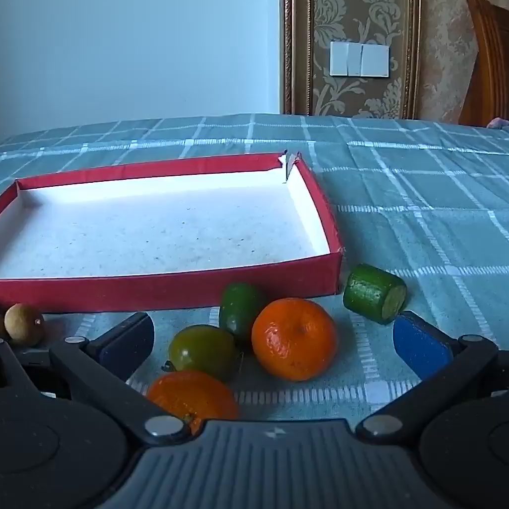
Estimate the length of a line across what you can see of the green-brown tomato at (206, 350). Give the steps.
Real span: about 3.5 cm
Opposite edges: (170, 343), (238, 357)
Span in the image = sqrt((238 - 170)^2 + (357 - 343)^2) = 69 px
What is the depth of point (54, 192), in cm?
35.3
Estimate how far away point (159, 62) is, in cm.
81.1
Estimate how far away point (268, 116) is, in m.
0.657
